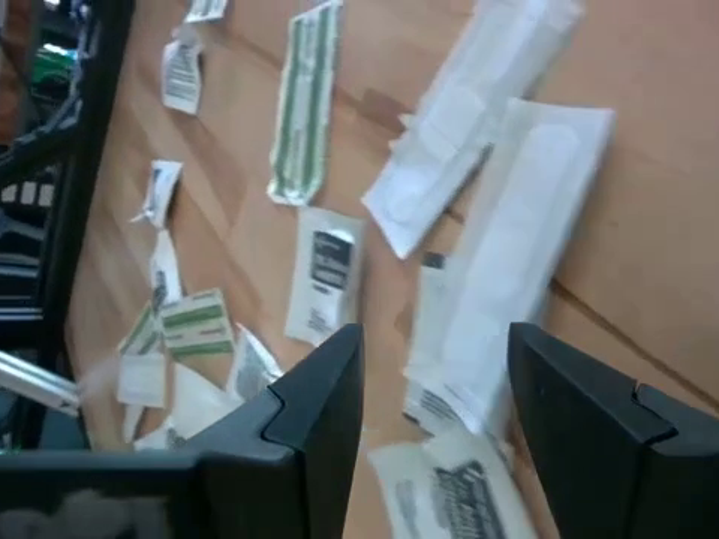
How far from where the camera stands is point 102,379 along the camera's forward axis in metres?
0.44

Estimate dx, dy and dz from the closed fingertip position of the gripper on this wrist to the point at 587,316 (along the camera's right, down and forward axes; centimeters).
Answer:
(3.8, -0.6, 1.1)

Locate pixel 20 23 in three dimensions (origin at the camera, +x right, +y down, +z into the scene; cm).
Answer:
(-78.9, -57.6, 119.6)

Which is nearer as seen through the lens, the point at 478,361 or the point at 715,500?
the point at 715,500

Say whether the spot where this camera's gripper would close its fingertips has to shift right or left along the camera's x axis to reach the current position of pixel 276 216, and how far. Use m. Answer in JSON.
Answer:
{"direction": "left", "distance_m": 0.059}

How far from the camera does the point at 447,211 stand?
0.15 metres

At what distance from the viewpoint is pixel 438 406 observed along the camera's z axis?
0.504ft

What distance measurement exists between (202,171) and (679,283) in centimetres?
26.7

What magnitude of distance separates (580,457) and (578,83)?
96 mm

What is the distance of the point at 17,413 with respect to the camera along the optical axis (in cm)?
63.2

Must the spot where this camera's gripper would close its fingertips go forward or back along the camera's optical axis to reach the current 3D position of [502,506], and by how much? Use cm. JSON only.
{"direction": "forward", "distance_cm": 2.6}

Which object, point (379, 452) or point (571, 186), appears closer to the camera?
point (571, 186)

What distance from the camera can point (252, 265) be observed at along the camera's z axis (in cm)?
25.1

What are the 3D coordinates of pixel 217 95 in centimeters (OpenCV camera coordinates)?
(-8.3, -10.4, 29.6)

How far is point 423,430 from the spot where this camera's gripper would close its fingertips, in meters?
0.06

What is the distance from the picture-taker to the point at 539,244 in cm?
12.9

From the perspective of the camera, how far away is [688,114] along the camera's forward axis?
0.10 metres

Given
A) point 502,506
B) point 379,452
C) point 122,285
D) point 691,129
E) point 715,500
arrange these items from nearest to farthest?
point 715,500
point 691,129
point 502,506
point 379,452
point 122,285

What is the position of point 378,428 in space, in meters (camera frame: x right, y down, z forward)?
(0.007, 0.057, 0.175)

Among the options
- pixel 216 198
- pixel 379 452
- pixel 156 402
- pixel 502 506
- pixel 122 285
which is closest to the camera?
pixel 502 506

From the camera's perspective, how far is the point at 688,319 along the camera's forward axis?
101mm

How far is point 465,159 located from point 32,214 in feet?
5.88

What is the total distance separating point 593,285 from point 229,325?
0.633 ft

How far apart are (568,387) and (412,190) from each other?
10.3cm

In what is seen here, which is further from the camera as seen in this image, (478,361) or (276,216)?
(276,216)

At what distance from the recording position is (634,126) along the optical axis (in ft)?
0.37

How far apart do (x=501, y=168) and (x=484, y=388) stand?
0.209ft
